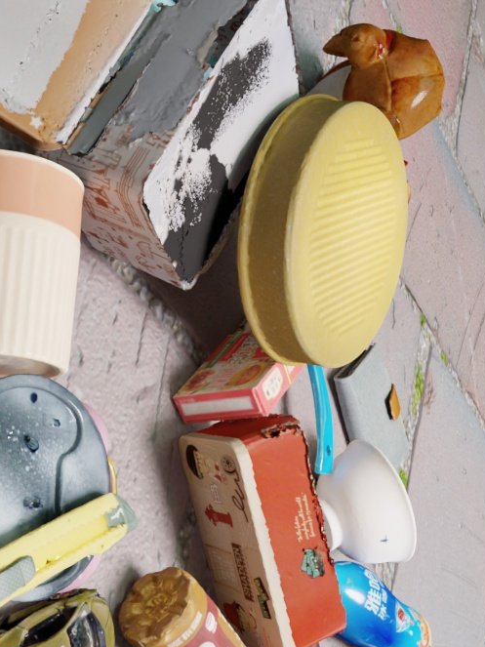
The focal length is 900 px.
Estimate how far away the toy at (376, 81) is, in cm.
87.6
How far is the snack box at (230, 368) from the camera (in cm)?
70.8
